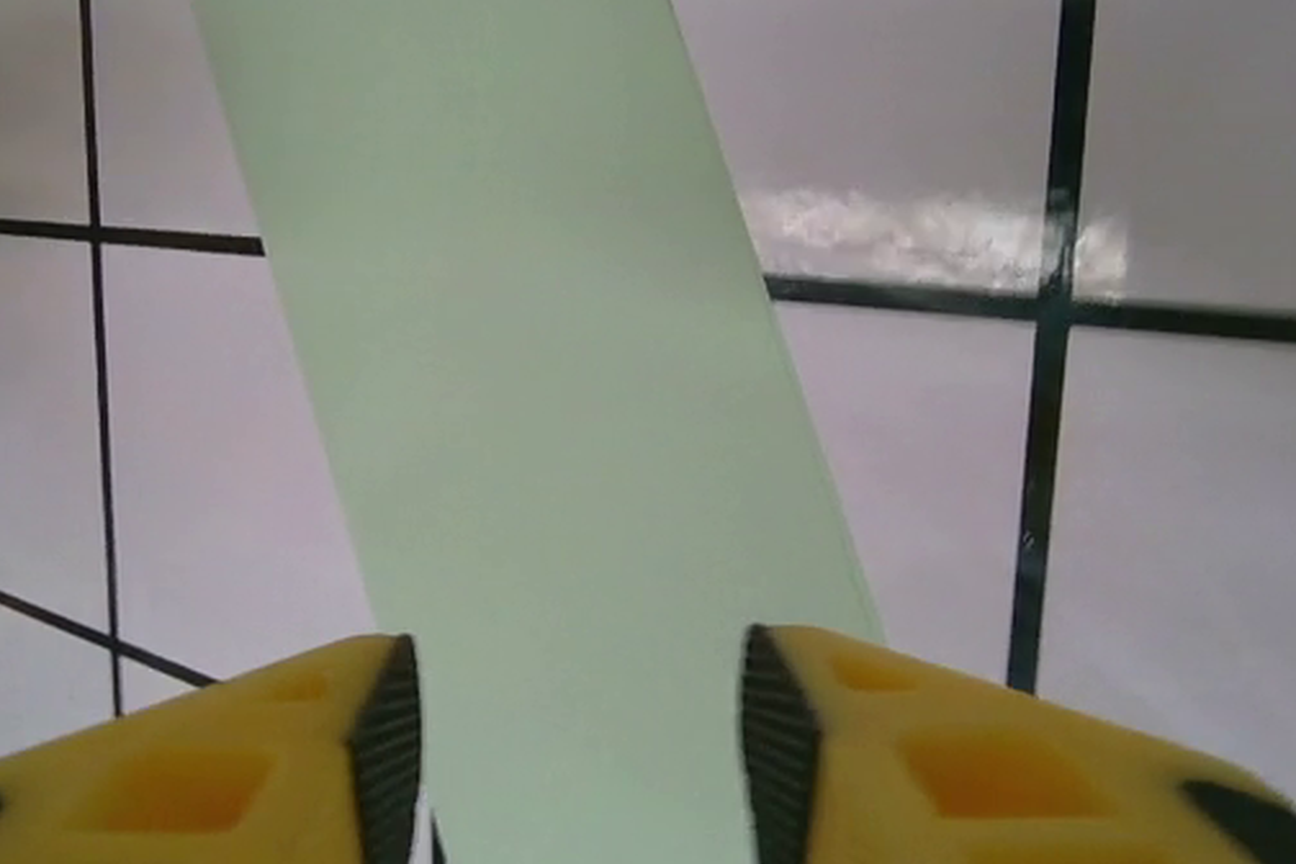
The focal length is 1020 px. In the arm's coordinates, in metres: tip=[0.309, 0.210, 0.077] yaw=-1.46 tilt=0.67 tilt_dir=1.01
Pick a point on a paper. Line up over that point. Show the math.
Paper: at (510, 351)
Spot straight below the gripper: (817, 511)
Gap right in the image ≈ -0.053 m
Gap up in the image ≈ 0.022 m
Image right, in the arm's axes = (cos(yaw), sin(yaw)) = (cos(-1.46), sin(-1.46)) = (0.111, -0.994)
Image up, in the arm's axes = (-sin(yaw), cos(yaw)) = (0.994, 0.111)
Move = gap right × image right + gap up × image up = -0.053 × (0.111, -0.994) + 0.022 × (0.994, 0.111) = (0.016, 0.055) m
New position = tip + move = (0.309, 0.210) + (0.016, 0.055) = (0.325, 0.265) m
Length of the move = √(0.016² + 0.055²) = 0.057 m
Lined up to begin with (within 0.02 m)? 0.057 ≥ 0.02, so no
